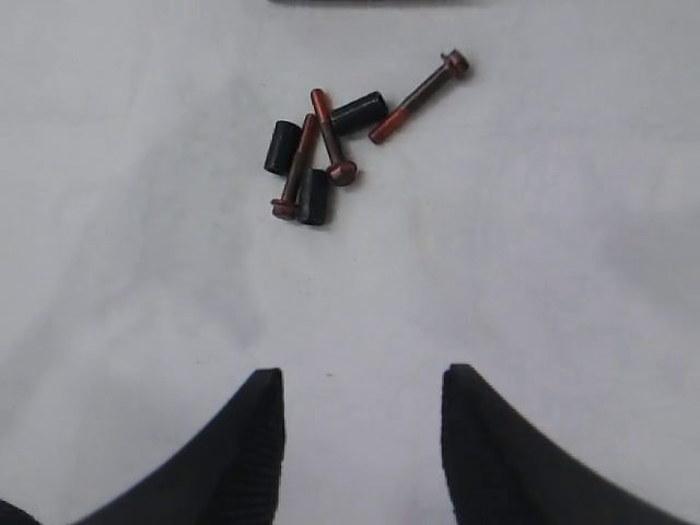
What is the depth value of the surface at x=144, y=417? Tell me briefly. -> The surface at x=144, y=417 is at a depth of 34.7 cm.
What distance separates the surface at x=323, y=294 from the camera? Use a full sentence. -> Seen from the camera, the surface at x=323, y=294 lies at a depth of 32.8 cm.
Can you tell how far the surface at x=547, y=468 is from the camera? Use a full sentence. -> As far as I can tell, the surface at x=547, y=468 is 7.7 cm from the camera.
